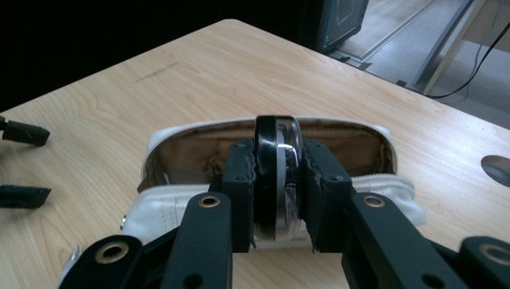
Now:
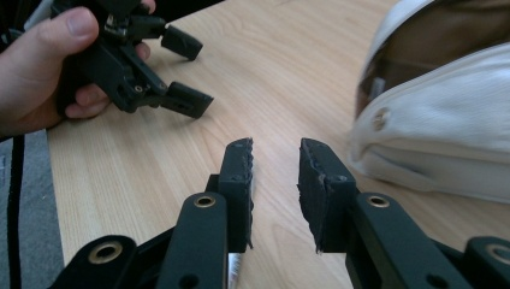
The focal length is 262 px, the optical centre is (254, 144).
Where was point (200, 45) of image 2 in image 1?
[47, 132]
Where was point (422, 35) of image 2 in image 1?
[175, 151]
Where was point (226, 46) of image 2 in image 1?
[78, 128]
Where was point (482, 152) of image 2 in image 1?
hidden
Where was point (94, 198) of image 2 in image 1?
out of view
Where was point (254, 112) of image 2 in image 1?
[92, 195]
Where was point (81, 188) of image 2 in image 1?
out of view
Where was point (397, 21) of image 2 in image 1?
[151, 147]
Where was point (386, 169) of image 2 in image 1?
hidden
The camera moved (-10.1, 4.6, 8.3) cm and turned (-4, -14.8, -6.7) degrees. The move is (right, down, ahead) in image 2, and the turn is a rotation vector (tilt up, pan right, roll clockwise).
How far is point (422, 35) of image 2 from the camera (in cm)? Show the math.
Same point in image 1: (175, 151)
Lens distortion: small
Corrected for the turn = (175, 151) rotated by (4, 14.8, 6.7) degrees = (246, 128)
Disparity in x = 246 - 422 = -176 px
Pixels from centre = 246 - 254 = -8 px
Depth = (focal length * move right - pixels from centre * move ahead) / disparity = (262 * (-10.1) - (-8) * 8.3) / (-176) = (-2646.2 - (-66.4)) / (-176) = -2579.8 / (-176) = 14.7 cm
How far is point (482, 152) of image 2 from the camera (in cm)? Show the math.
Same point in image 1: hidden, so can't triangulate
Estimated depth ~ 9.4 cm
